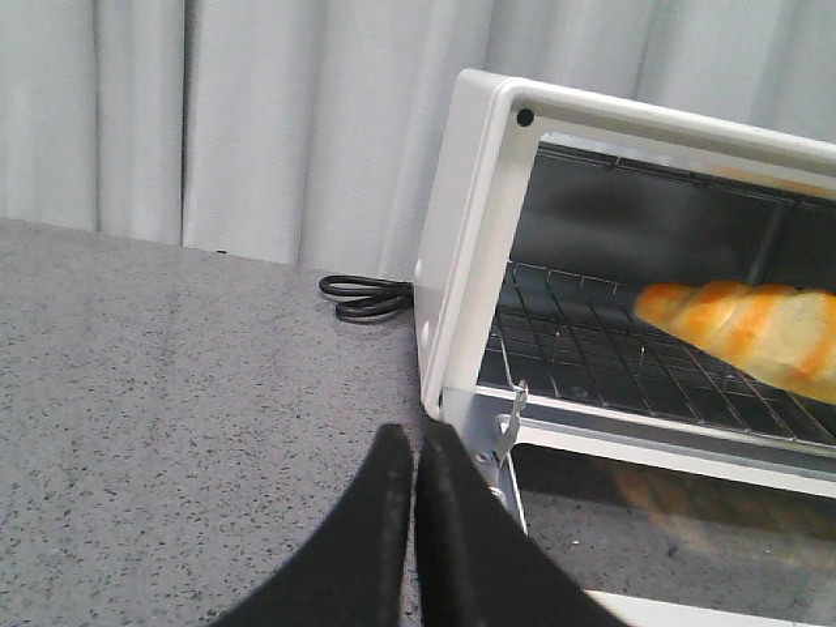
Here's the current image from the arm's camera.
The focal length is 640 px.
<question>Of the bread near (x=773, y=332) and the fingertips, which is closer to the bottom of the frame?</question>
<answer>the fingertips</answer>
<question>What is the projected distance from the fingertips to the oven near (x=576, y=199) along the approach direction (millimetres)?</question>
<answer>412 millimeters</answer>
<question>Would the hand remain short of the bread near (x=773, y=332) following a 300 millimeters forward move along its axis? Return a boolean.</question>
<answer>false</answer>
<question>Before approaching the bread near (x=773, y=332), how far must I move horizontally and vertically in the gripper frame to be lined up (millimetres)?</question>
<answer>189 millimeters to the right, then 69 millimeters down</answer>
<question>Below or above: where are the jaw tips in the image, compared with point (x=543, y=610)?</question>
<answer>above</answer>
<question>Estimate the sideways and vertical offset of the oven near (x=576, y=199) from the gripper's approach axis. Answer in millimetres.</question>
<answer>133 millimeters to the right, then 43 millimeters down</answer>
